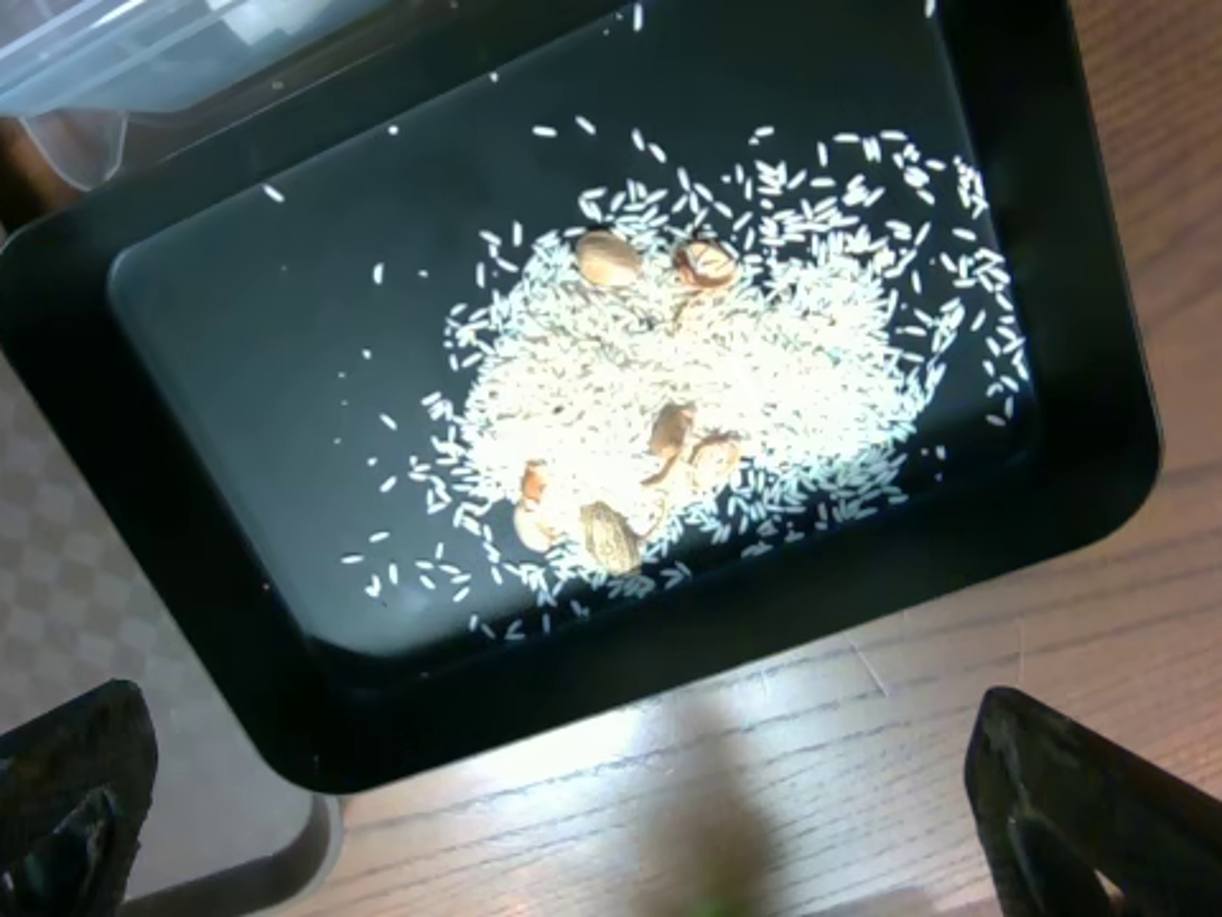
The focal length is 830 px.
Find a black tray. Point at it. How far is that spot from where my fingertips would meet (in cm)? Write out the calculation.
Where the fingertips would meet: pixel (547, 758), depth ≈ 9.5 cm
Black tray: pixel (192, 306), depth ≈ 24.8 cm
Forward = object depth − fingertip depth = 24.8 − 9.5 = 15.3 cm
Right of the fingertips ≈ -10.7 cm
Down from the fingertips ≈ -7.9 cm
Total distance = √(forward² + right² + down²) = √(15.3² + (-10.7)² + (-7.9)²) = 20.3 cm
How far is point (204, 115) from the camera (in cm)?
23.0
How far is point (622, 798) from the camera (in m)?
0.31
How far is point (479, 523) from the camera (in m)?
0.27
